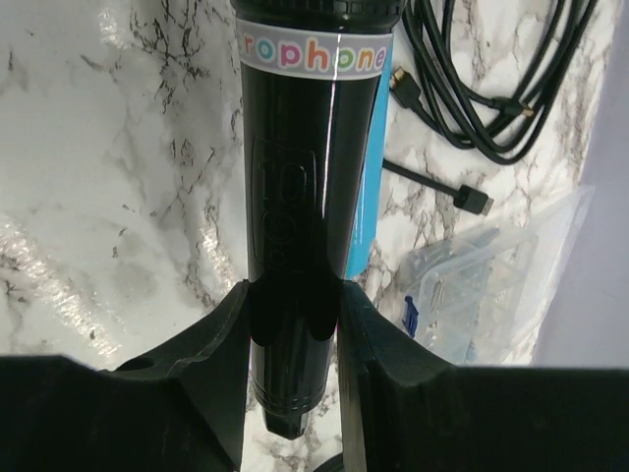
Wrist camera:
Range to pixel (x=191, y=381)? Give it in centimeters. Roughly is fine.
7cm
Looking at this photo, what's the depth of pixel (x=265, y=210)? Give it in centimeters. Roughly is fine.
11cm
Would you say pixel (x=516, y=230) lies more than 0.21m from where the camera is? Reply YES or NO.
YES
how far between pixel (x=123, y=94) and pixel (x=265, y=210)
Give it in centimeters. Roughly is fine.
11cm
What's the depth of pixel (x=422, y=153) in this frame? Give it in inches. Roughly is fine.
11in
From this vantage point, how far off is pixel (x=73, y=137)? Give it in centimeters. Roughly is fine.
17cm
